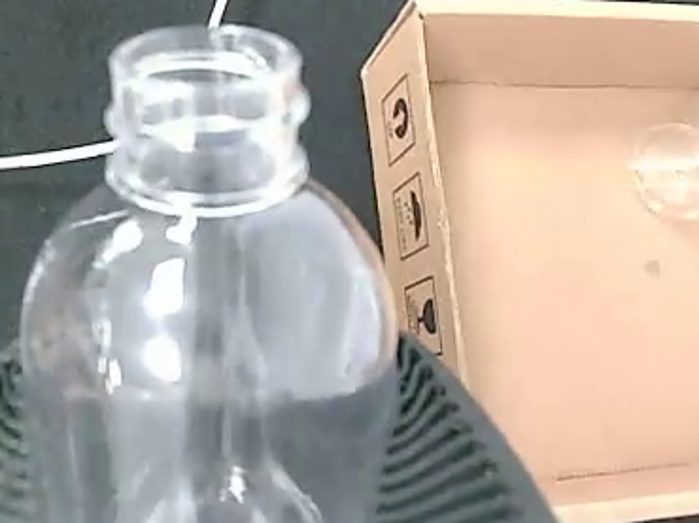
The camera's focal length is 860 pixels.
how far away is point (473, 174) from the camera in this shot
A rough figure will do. 29 centimeters
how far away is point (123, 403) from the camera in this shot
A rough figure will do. 9 centimeters
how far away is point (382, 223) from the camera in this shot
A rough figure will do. 27 centimeters
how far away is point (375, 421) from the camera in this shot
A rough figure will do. 11 centimeters
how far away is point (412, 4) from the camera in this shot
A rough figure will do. 25 centimeters
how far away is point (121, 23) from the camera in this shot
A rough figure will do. 27 centimeters
